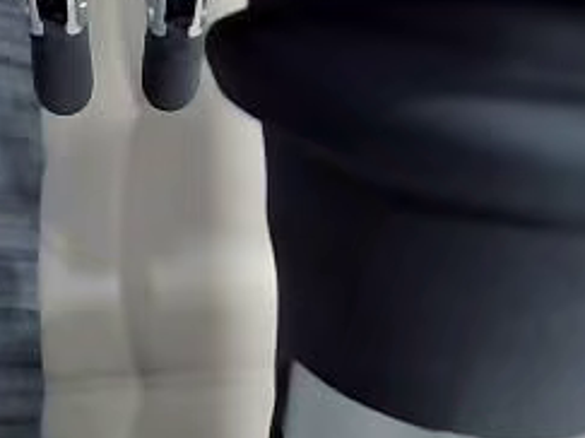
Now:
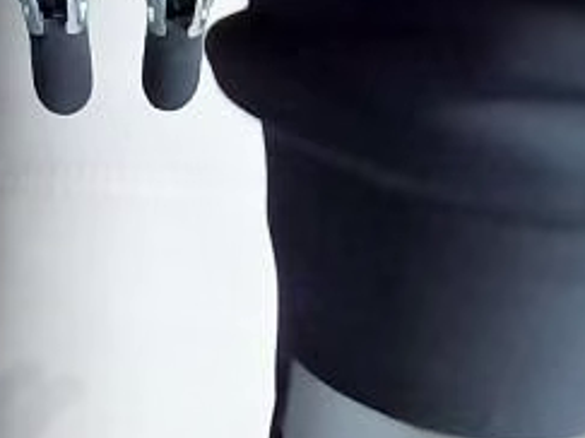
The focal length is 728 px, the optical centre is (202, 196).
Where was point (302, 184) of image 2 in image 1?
on the gripper
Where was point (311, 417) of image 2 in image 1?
on the gripper
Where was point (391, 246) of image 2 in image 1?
on the gripper
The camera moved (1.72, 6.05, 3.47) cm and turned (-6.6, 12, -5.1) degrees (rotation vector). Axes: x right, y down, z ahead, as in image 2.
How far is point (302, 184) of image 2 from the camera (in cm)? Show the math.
In image 1: it moves with the camera, so can't triangulate
Depth by eye ≈ 6.1 cm
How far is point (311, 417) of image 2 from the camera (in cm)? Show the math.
In image 1: it moves with the camera, so can't triangulate
Depth by eye ≈ 6.5 cm
